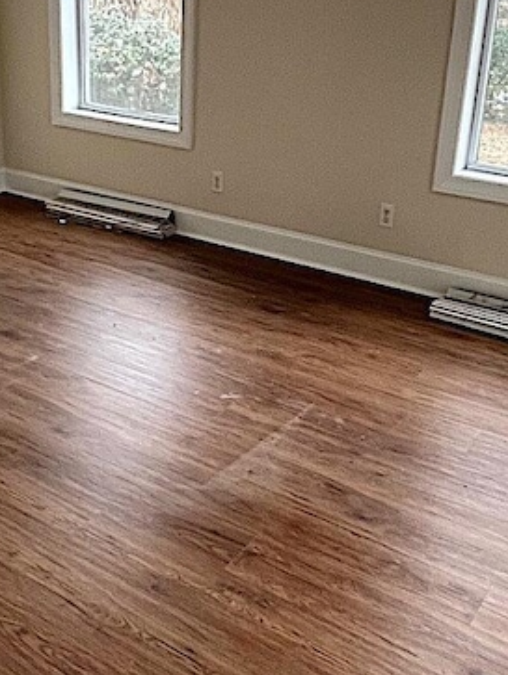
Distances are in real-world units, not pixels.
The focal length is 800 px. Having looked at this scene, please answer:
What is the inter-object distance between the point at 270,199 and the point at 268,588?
2496 mm

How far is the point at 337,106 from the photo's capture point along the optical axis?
3802 millimetres

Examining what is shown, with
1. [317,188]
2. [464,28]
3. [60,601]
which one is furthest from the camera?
[317,188]

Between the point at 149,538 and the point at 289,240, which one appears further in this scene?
the point at 289,240

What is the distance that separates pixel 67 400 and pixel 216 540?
0.89m

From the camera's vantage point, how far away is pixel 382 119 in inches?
146

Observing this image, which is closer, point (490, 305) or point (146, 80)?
point (490, 305)

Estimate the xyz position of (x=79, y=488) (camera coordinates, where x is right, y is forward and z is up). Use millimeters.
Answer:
(-518, 2387, -434)

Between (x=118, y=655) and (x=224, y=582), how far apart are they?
0.34 meters

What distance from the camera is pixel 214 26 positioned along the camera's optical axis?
4.00m

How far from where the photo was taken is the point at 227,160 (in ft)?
13.8

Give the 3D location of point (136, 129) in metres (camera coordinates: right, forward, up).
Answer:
(-0.68, 4.49, 1.21)

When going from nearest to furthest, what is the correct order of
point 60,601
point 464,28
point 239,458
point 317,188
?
point 60,601, point 239,458, point 464,28, point 317,188

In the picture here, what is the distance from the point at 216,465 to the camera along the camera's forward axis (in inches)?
100

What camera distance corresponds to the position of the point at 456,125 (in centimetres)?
353

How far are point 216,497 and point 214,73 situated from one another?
2.51 meters

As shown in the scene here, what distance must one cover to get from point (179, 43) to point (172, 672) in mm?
3370

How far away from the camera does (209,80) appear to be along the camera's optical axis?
4120 mm

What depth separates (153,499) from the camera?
2366 mm

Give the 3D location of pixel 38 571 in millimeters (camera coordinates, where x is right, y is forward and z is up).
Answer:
(-548, 2067, -583)

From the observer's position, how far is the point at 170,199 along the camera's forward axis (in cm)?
453

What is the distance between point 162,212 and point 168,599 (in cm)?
285
